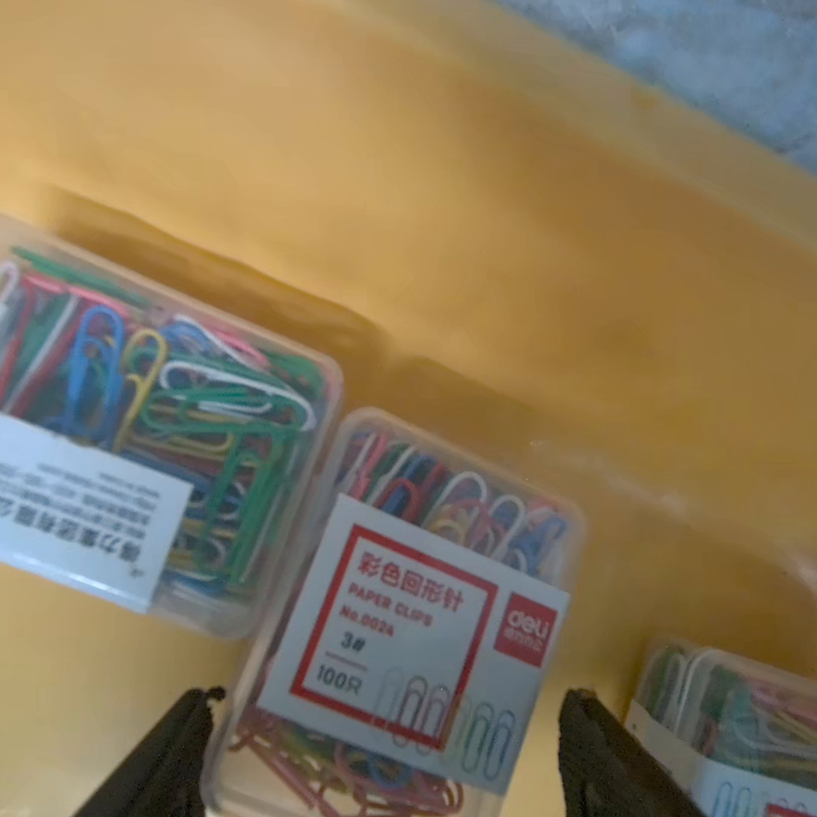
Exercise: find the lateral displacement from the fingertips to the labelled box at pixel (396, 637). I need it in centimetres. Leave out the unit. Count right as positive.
0.3
